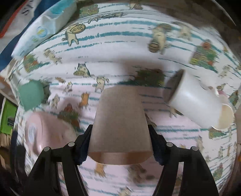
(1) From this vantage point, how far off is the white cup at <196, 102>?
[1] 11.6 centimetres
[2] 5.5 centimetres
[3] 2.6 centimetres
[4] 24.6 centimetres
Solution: [1]
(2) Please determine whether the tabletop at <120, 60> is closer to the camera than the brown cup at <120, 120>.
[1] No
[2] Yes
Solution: [1]
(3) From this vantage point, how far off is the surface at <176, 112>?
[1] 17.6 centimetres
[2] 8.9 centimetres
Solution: [1]
